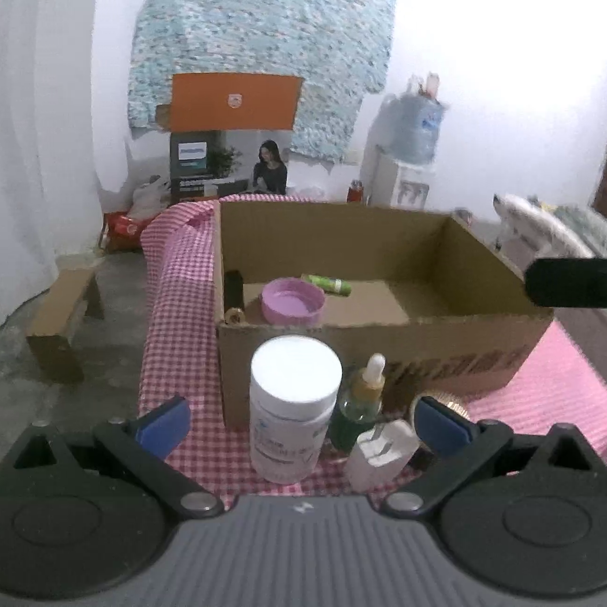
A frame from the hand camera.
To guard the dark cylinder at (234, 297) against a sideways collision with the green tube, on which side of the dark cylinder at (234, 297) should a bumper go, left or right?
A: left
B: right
B

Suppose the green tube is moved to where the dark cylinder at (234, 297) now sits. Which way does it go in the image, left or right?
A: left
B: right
A

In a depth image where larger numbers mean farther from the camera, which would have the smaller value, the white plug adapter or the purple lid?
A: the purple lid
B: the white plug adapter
B

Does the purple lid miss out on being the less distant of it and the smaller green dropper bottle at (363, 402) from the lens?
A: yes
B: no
A

